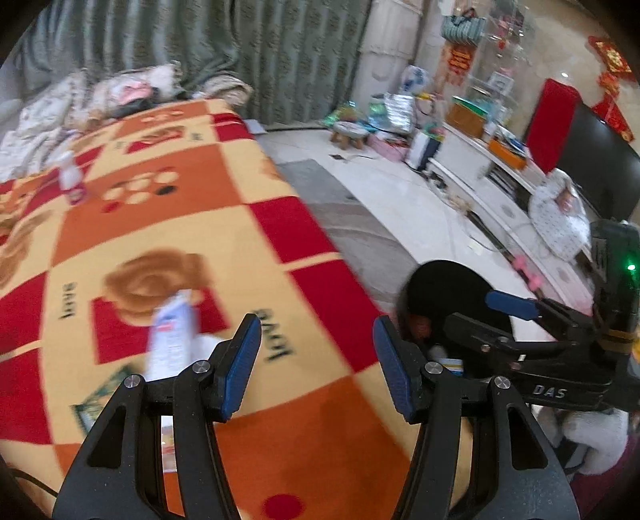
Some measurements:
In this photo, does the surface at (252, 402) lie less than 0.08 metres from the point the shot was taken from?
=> no
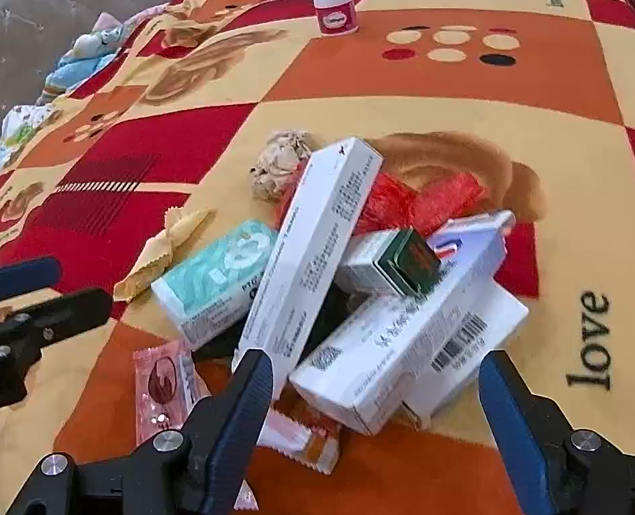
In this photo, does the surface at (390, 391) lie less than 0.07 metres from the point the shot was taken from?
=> no
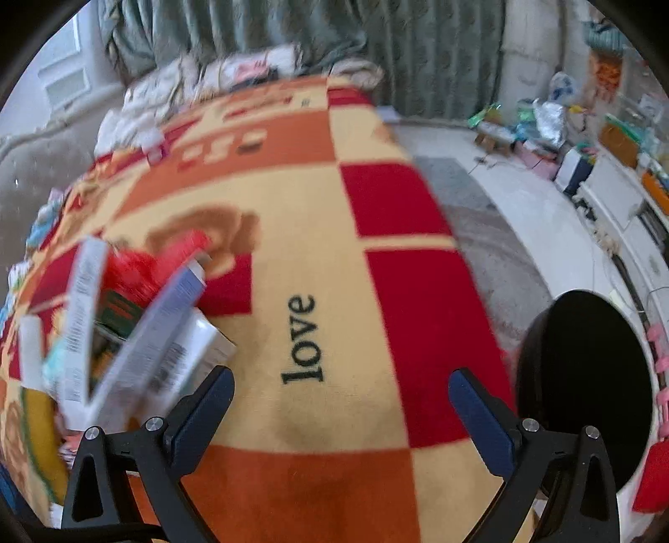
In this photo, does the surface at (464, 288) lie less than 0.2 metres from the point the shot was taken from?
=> yes
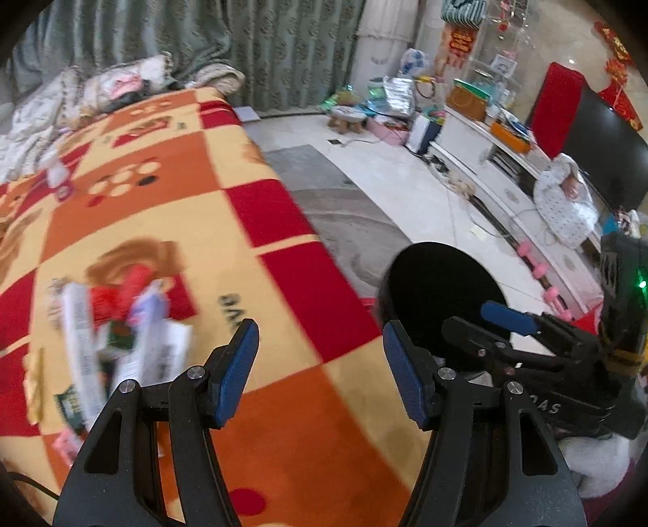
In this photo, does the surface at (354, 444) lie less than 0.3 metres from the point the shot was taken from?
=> yes
